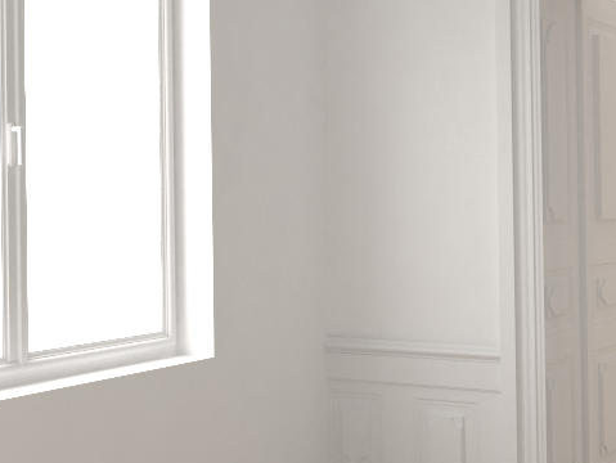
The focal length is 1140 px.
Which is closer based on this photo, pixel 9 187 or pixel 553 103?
pixel 9 187

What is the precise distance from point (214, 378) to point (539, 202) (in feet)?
5.02

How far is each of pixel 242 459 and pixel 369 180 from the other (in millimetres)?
1375

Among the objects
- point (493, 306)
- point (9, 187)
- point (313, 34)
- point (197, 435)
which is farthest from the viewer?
point (313, 34)

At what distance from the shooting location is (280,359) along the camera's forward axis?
16.3ft

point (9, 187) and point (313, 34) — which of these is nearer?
point (9, 187)

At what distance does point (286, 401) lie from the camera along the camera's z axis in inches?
197

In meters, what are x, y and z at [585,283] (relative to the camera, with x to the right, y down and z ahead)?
(1.28, 0.24, 5.26)

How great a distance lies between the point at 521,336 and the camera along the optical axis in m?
4.79

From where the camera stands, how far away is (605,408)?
540cm

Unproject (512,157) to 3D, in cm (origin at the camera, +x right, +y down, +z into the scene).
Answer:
(86, -31, 477)

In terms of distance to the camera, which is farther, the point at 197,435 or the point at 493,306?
the point at 493,306

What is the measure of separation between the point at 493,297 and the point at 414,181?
0.62 m

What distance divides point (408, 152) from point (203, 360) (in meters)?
1.35

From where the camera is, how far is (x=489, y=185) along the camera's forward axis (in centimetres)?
487

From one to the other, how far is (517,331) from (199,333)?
4.37 ft

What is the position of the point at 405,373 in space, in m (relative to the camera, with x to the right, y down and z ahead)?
(0.43, 0.63, 5.08)

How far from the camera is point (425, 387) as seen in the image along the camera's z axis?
16.6 ft

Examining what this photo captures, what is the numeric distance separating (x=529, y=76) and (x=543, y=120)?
0.77 feet

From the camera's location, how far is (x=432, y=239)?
5021 millimetres

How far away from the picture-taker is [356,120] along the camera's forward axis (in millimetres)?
5204

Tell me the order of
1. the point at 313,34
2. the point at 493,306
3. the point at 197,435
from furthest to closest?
the point at 313,34
the point at 493,306
the point at 197,435

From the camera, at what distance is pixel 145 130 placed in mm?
4587
